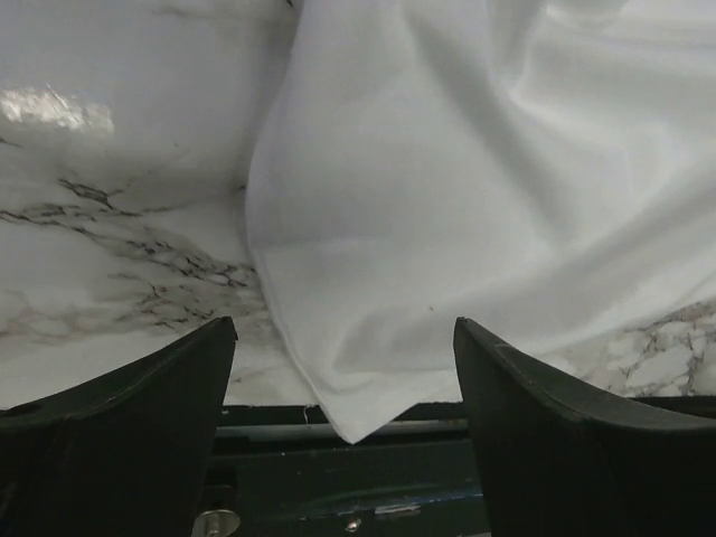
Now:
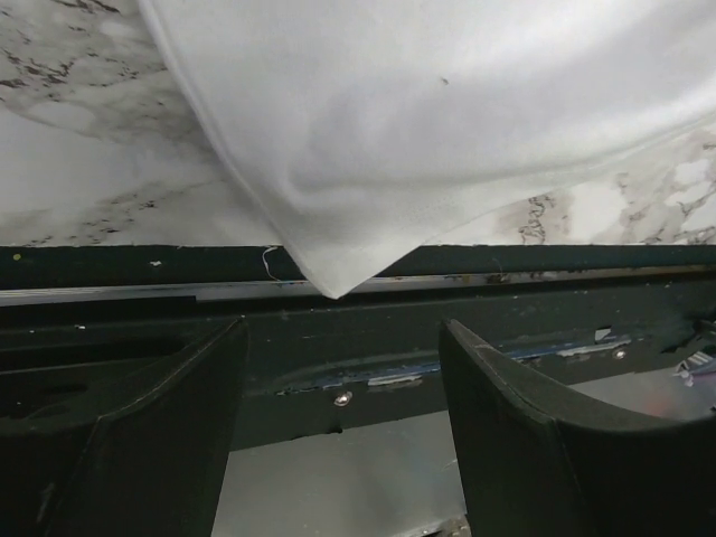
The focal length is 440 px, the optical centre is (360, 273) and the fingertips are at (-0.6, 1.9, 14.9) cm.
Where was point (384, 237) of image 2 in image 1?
[391, 400]
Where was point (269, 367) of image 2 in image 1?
[296, 495]
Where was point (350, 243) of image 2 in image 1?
[367, 404]
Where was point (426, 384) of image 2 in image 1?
[424, 513]
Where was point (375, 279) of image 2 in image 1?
[383, 426]
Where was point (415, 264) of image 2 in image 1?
[414, 415]
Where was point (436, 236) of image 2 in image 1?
[429, 397]
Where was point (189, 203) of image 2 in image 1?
[263, 379]
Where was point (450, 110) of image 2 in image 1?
[435, 324]
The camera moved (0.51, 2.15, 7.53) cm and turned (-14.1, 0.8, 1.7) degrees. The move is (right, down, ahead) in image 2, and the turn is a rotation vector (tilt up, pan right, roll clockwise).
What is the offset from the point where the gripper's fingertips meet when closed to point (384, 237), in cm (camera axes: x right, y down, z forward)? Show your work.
Same point in image 1: (391, 400)
Lens distortion: small
Corrected for the turn = (391, 400) rotated by (14.1, -0.8, -1.7) degrees = (386, 287)
Shift in y = 287 − 237 = 50 px
Pixels from centre = 287 − 273 = 14 px
Depth = (focal length × move down − pixels from centre × move ahead) / shift = (440 × 2.15 − 14 × 7.53) / 50 = (946 − 105.42) / 50 = 840.58 / 50 = 16.8 cm
Right of the camera = (x − centre x) × depth / focal length = (384 − 360) × 16.8 / 440 = 0.9 cm
Down from the camera = (y − centre y) × depth / focal length = (237 − 273) × 16.8 / 440 = -1.4 cm
From the fingertips = (right, down, depth) − fingertips = (0.9, -1.4, 16.8) − (-0.6, 1.9, 14.9) = (1.5, -3.3, 1.9) cm
Between the fingers? no
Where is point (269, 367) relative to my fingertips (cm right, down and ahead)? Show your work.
Same point in image 1: (296, 495)
Lens distortion: small
Corrected for the turn = (296, 495) rotated by (14.1, -0.8, -1.7) degrees = (300, 374)
Shift in x = 300 − 269 = 31 px
Pixels from centre = 300 − 360 = -60 px
Depth = (focal length × move right − pixels from centre × move ahead) / shift = (440 × 0.51 − (-60) × 7.53) / 31 = (224.4 − (-451.8)) / 31 = 676.2 / 31 = 21.8 cm
Right of the camera = (x − centre x) × depth / focal length = (269 − 360) × 21.8 / 440 = -4.5 cm
Down from the camera = (y − centre y) × depth / focal length = (367 − 273) × 21.8 / 440 = 4.7 cm
From the fingertips = (right, down, depth) − fingertips = (-4.5, 4.7, 21.8) − (-0.6, 1.9, 14.9) = (-3.9, 2.8, 6.9) cm
Between the fingers? no
